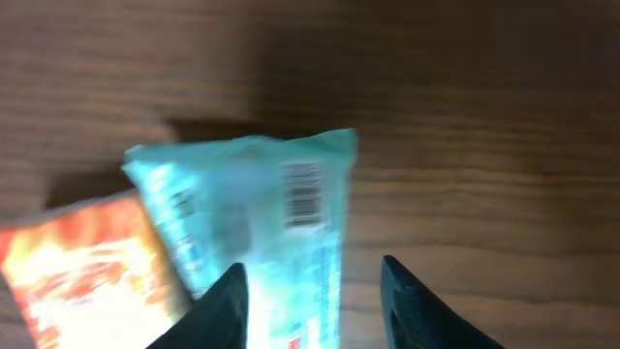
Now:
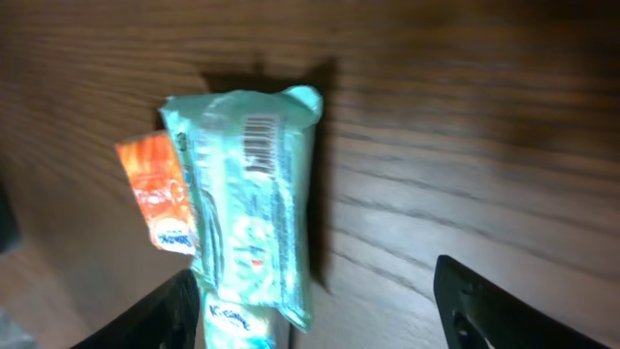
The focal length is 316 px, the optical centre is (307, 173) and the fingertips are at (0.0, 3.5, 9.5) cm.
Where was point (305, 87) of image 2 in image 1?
[340, 130]
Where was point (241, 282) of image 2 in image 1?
out of view
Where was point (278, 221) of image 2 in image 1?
[321, 281]
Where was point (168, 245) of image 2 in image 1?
out of view
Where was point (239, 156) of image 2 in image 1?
[278, 211]
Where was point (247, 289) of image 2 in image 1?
out of view
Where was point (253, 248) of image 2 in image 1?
[291, 326]
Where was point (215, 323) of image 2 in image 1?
out of view
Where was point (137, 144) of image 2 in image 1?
[58, 224]
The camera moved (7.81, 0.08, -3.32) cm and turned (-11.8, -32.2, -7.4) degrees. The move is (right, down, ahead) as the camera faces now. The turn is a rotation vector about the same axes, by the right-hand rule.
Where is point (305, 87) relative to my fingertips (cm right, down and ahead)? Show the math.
Match in image 1: (340, 130)
Lens distortion: small
With the camera's turn undone = (340, 130) rotated by (11.8, 32.2, 7.4) degrees = (578, 57)
Shift in x = 578 - 305 = 273 px
Pixels from centre = 578 - 307 = 271 px
Depth = (focal length * move right - pixels from centre * move ahead) / shift = (316 * 7.81 - 271 * (-3.32)) / 273 = (2467.96 - (-899.72)) / 273 = 3367.68 / 273 = 12.3 cm
Right of the camera = (x - centre x) * depth / focal length = (305 - 307) * 12.3 / 316 = -0.1 cm
Down from the camera = (y - centre y) * depth / focal length = (87 - 173) * 12.3 / 316 = -3.3 cm
Offset = (right, down, depth) - fingertips = (-0.1, -3.3, 12.3) - (0.0, 3.5, 9.5) = (-0.1, -6.8, 2.8) cm
Between the fingers? no
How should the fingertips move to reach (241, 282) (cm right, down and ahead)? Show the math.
Match in image 1: out of view, so can't triangulate
Estimated depth ~ 15.5 cm
Right of the camera = (x - centre x) * depth / focal length = (241 - 307) * 15.5 / 316 = -3.2 cm
Down from the camera = (y - centre y) * depth / focal length = (282 - 173) * 15.5 / 316 = 5.3 cm
Offset = (right, down, depth) - fingertips = (-3.2, 5.3, 15.5) - (0.0, 3.5, 9.5) = (-3.2, 1.8, 6.0) cm
Between the fingers? no
